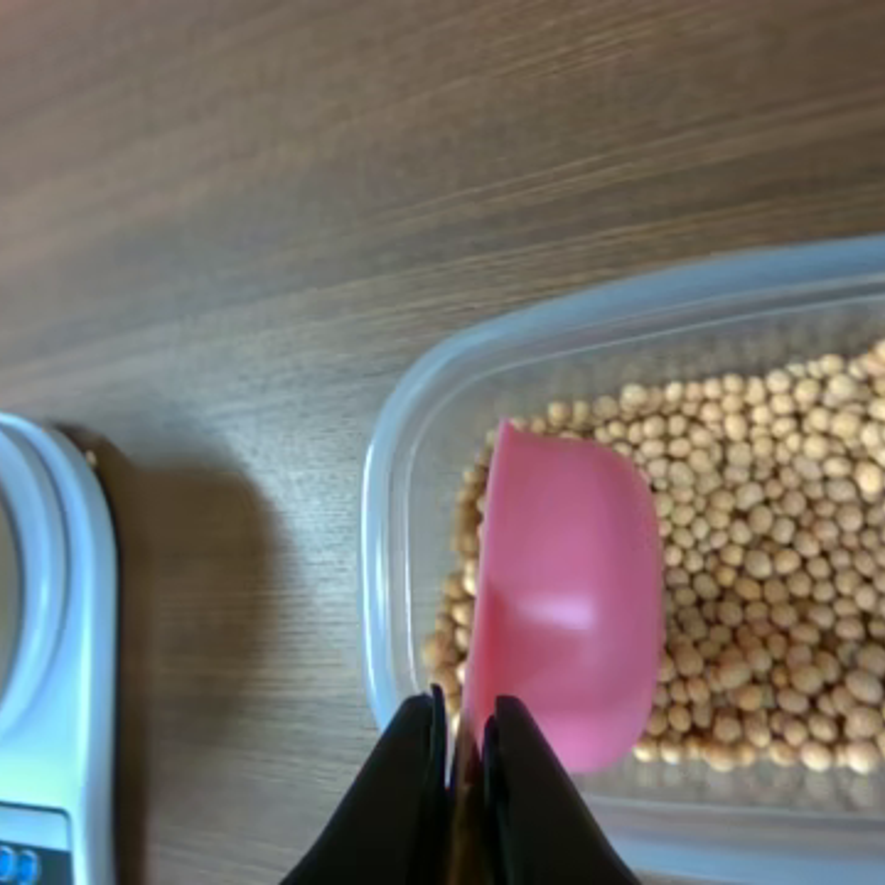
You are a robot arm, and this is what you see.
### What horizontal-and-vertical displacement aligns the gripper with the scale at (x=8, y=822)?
Left: 0.182 m and down: 0.195 m

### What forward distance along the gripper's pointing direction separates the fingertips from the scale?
0.148 m

